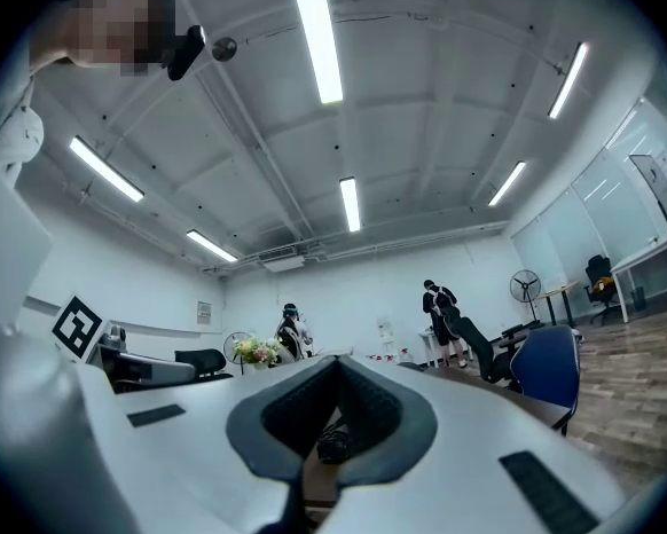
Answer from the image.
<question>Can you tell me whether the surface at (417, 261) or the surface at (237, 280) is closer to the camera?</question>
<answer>the surface at (417, 261)</answer>
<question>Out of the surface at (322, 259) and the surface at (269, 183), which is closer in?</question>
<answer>the surface at (269, 183)</answer>
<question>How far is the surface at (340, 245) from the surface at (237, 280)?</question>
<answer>around 9.6 feet</answer>
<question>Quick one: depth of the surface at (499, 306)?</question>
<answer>around 9.3 feet</answer>
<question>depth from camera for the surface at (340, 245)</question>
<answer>around 13.0 feet</answer>
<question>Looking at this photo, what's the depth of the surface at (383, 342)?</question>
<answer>around 10.1 feet</answer>
